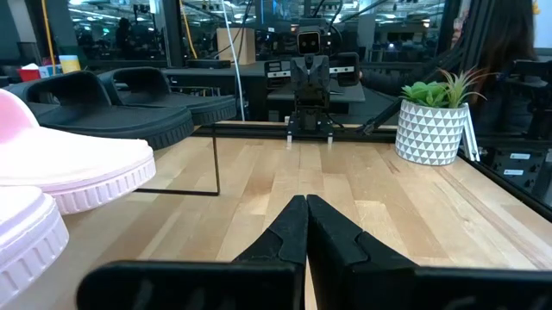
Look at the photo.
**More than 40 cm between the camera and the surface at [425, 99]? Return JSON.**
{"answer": true}

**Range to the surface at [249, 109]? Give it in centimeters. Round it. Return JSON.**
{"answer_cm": 117}

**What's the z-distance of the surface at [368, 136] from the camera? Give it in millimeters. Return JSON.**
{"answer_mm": 772}

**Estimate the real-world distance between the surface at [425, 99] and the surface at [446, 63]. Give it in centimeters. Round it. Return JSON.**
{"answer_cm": 16}

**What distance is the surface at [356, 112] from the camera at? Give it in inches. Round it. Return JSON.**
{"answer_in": 43}

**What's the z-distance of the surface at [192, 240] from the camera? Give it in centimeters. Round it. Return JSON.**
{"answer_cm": 37}

